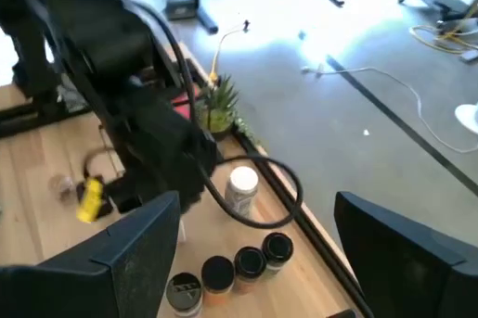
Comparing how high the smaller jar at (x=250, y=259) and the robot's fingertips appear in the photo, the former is lower.
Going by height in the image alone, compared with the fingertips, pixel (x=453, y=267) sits lower.
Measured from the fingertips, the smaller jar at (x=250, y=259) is 32.7 centimeters away.
